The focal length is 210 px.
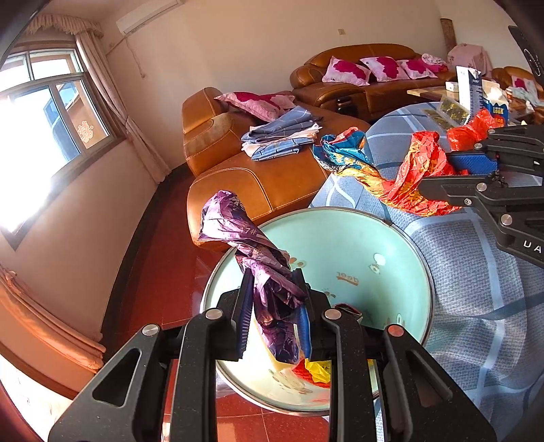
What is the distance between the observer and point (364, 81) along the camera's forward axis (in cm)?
160.0

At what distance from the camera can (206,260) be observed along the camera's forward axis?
120.6 cm

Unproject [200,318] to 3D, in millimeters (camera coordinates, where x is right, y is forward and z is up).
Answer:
(-28, 73, -37)

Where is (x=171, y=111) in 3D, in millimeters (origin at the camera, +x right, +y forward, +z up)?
(-1222, 2063, 1347)

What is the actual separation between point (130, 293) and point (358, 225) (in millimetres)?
1564

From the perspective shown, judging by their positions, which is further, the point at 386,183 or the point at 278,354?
the point at 386,183

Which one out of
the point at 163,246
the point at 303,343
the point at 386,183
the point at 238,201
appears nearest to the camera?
the point at 303,343

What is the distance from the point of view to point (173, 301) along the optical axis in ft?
3.439

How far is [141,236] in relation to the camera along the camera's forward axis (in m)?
1.663

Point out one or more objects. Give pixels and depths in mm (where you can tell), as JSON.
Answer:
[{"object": "blue box", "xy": [474, 92]}, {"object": "crumpled purple wrapper", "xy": [235, 231], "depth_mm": 146}, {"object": "round mint-green bin", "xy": [343, 235], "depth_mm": 249}]

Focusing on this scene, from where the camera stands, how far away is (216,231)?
0.152 metres

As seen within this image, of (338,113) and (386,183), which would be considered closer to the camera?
(386,183)

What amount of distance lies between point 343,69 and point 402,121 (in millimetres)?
1957

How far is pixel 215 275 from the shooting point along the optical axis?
0.216 metres

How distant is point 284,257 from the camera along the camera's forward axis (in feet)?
0.474

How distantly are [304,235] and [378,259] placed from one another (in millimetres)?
101

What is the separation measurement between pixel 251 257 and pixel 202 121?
130.3 centimetres

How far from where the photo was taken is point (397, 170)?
0.725 feet
